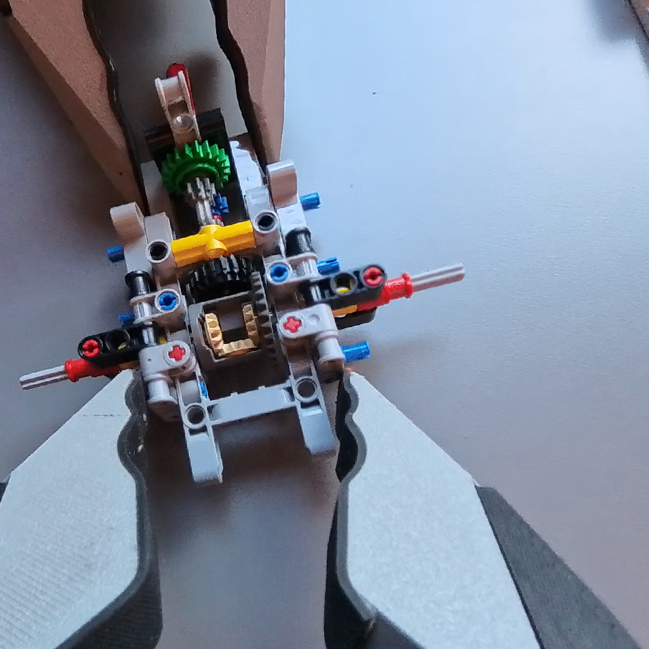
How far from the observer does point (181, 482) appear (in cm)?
14.8

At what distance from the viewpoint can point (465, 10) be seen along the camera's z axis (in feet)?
0.738

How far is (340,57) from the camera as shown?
21.7cm

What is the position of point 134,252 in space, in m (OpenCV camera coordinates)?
(-0.059, -0.021, 0.152)

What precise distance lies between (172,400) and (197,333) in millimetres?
23

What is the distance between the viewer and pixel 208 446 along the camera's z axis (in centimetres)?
13.0

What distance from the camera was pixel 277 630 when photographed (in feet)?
0.432

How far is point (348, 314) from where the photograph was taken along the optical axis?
159 mm

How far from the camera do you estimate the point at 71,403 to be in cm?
15.7

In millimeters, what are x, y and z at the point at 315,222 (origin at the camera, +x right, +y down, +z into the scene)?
(-6, -33, 188)

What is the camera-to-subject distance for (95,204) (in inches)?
7.44

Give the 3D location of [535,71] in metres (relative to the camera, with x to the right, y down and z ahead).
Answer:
(0.070, -0.085, 0.213)

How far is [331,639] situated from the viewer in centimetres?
7.2

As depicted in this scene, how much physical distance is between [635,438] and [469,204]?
90 millimetres
